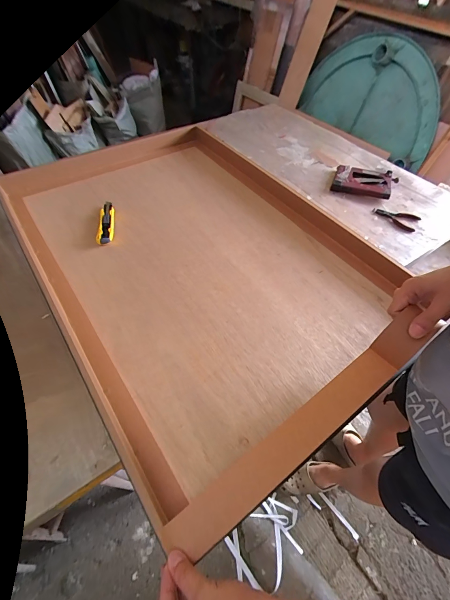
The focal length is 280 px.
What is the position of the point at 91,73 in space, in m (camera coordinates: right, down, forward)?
(-0.804, -1.355, 1.735)

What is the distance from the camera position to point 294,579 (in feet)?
2.807

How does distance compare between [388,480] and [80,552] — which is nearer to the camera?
[388,480]

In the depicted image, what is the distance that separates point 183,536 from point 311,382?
0.286m

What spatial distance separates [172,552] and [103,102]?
2065 millimetres

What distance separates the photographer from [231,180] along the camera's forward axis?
827 mm

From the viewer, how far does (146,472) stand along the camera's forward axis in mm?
381

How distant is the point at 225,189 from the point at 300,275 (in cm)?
35.6

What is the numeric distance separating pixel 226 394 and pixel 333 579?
0.931m

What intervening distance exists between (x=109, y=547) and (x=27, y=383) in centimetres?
82.8

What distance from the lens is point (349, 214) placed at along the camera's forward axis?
30.79 inches

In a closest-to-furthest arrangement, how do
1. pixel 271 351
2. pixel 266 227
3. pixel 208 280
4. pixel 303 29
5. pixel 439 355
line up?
pixel 439 355 < pixel 271 351 < pixel 208 280 < pixel 266 227 < pixel 303 29

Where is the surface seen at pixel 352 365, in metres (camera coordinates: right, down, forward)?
(0.187, 0.097, 0.406)

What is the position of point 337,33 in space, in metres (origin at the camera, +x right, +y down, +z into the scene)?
(0.640, -1.512, 1.668)

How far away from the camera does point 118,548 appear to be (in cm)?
90.7

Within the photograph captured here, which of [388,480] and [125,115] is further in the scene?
[125,115]

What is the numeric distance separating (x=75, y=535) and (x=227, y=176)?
1.282 m

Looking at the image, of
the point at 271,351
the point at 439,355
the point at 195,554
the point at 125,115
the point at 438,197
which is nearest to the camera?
the point at 195,554

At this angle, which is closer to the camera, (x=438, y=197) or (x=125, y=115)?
(x=438, y=197)

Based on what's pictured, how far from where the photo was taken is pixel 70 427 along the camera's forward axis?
434 mm

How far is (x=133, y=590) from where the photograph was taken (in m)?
0.850

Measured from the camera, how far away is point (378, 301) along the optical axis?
58.3cm

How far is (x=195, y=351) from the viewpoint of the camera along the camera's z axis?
502mm
